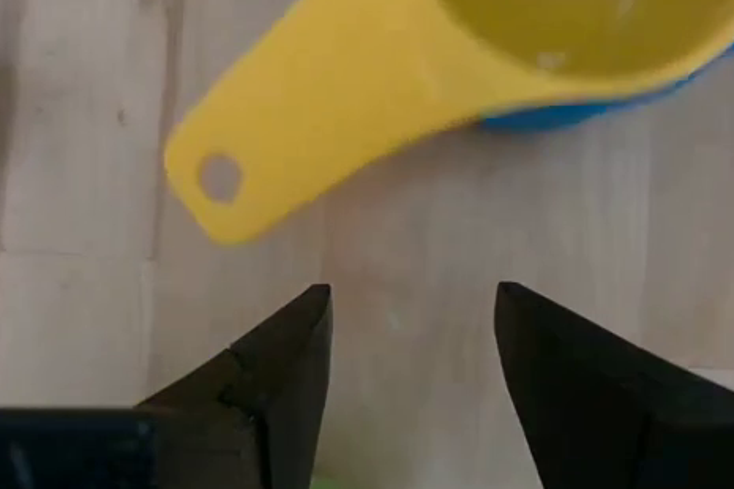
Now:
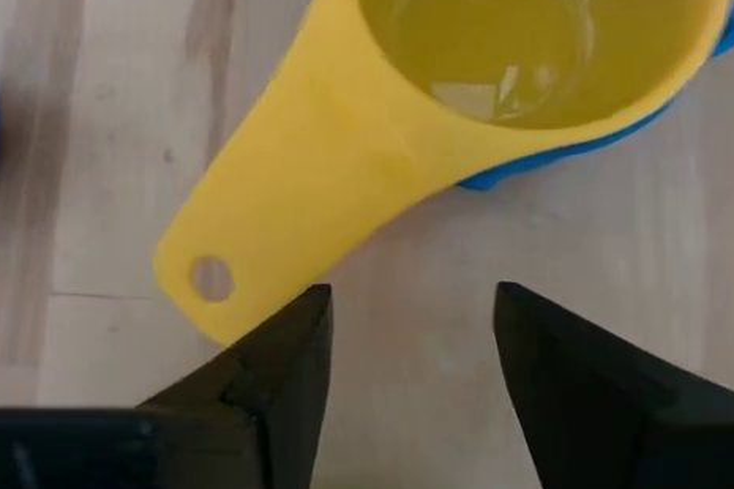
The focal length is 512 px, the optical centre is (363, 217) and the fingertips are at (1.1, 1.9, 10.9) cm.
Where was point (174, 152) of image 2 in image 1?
[127, 111]
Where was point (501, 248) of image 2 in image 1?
[455, 213]
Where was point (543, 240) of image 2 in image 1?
[497, 207]
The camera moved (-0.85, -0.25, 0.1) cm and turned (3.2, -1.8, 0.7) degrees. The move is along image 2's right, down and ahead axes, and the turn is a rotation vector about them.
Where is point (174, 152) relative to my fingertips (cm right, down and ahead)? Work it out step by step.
Match in image 1: (127, 111)
Lens distortion: small
Corrected for the turn = (127, 111) rotated by (-3.2, 1.8, -0.7) degrees = (147, 144)
Parallax in x = 147 - 174 = -27 px
Pixels from centre = 147 - 363 = -216 px
Depth = (focal length * move right - pixels from centre * move ahead) / parallax = (512 * (-0.85) - (-216) * 0.1) / (-27) = (-435.2 - (-21.6)) / (-27) = -413.6 / (-27) = 15.3 cm
Right of the camera = (x - centre x) * depth / focal length = (174 - 363) * 15.3 / 512 = -5.6 cm
Down from the camera = (y - centre y) * depth / focal length = (152 - 217) * 15.3 / 512 = -1.9 cm
Offset = (right, down, depth) - fingertips = (-5.6, -1.9, 15.3) - (1.1, 1.9, 10.9) = (-6.7, -3.8, 4.4) cm
Between the fingers? no
